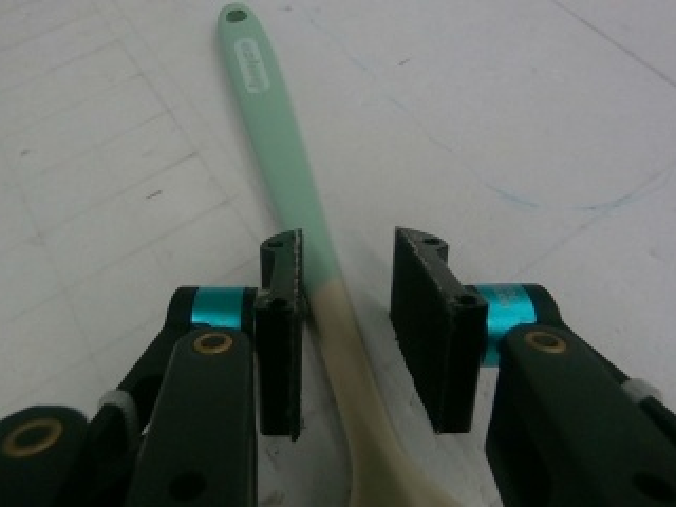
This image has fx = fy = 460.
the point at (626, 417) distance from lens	0.055 m
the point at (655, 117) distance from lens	0.142 m
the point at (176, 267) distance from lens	0.114 m
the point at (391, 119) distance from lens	0.138 m
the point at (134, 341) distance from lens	0.105 m
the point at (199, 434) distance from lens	0.050 m
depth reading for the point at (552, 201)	0.127 m
